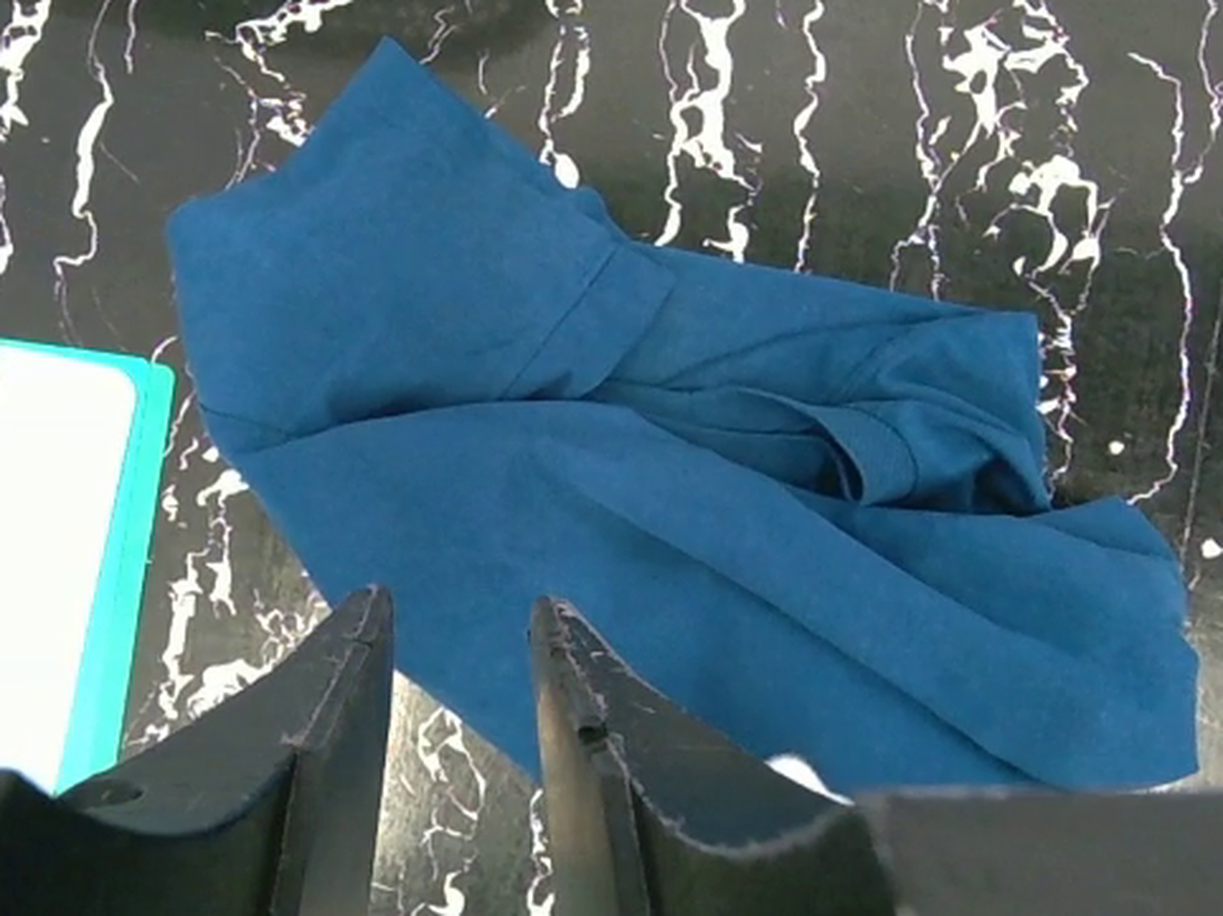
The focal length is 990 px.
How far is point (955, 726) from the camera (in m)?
0.31
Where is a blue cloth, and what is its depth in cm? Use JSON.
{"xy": [488, 402], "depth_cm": 33.4}
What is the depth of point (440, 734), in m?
0.39
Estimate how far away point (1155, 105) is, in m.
0.36
